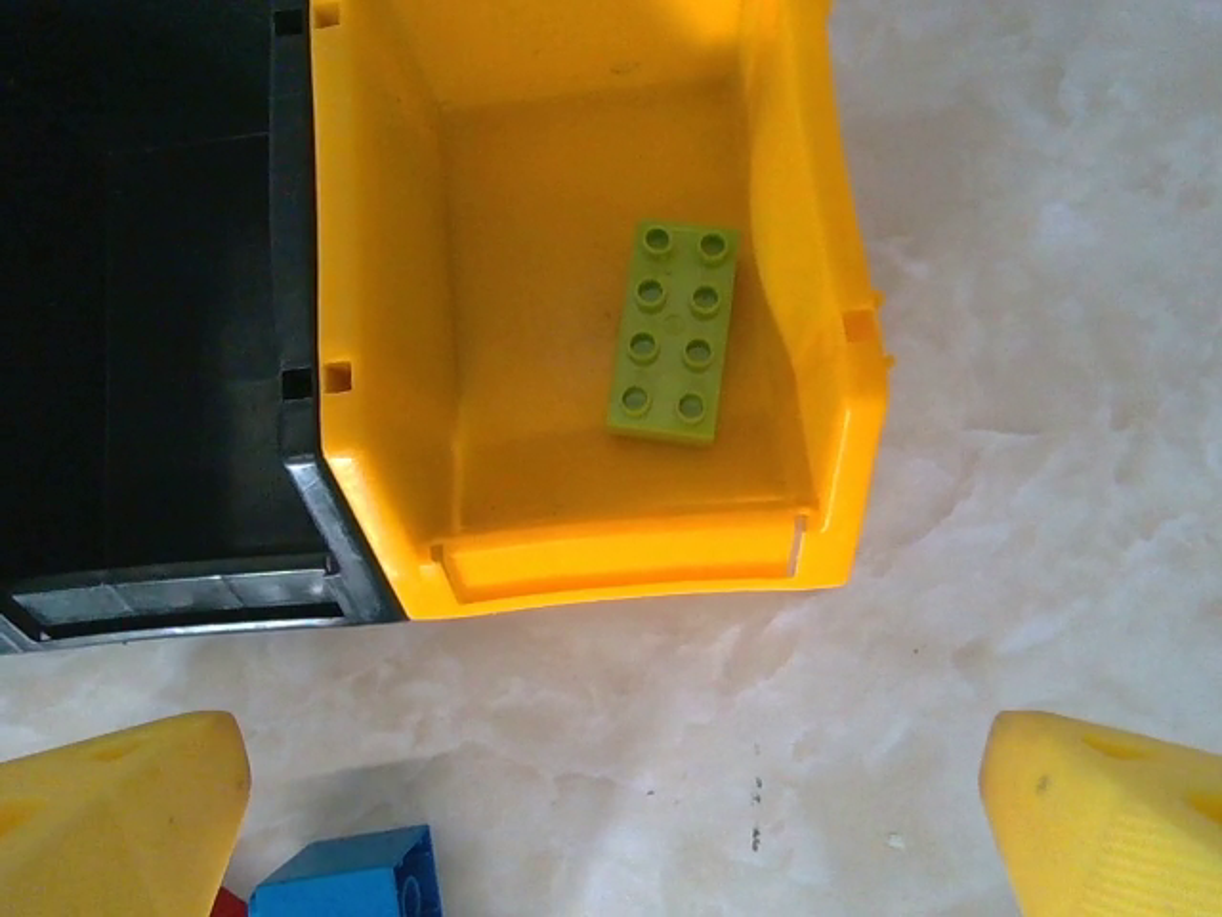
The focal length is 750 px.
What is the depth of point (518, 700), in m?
0.23
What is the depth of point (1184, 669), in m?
0.22
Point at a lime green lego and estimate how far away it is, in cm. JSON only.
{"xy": [680, 276], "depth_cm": 22.1}
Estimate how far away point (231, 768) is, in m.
0.09
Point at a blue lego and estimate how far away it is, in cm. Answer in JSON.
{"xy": [379, 874], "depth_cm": 19.7}
